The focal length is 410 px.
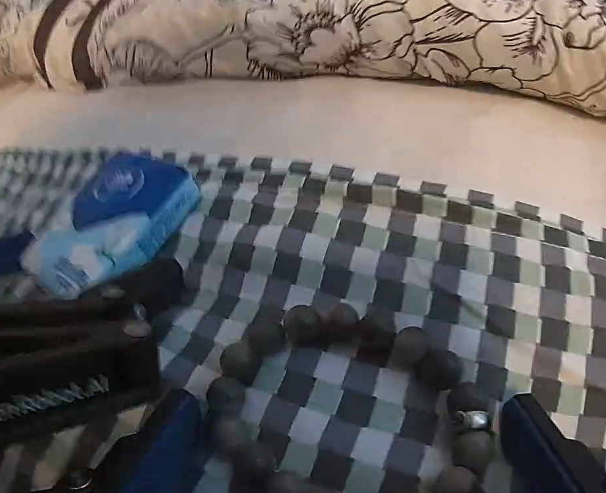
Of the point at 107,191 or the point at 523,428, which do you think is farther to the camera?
the point at 107,191

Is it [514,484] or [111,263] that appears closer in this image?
[514,484]

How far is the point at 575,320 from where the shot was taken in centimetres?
10.7

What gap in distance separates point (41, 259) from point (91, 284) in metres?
0.034

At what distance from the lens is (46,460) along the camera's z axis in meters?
0.105

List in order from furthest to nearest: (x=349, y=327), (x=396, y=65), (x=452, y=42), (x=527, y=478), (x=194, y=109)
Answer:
(x=194, y=109)
(x=396, y=65)
(x=452, y=42)
(x=349, y=327)
(x=527, y=478)

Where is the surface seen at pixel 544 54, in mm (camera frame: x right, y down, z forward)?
(129, -111, 180)

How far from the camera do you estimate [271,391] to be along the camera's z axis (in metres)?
0.114

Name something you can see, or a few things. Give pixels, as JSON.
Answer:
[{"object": "dark wooden bead bracelet", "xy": [352, 421]}]

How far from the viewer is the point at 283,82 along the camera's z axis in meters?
0.260

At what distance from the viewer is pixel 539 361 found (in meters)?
0.103

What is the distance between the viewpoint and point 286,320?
5.04 inches

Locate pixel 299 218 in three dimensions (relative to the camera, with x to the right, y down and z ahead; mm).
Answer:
(-1, -11, 156)

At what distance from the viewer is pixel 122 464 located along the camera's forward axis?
69 mm

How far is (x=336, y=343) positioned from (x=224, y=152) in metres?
0.129

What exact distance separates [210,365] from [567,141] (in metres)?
0.206

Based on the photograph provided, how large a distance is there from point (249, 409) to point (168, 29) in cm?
27.7

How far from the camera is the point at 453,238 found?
13.7 centimetres
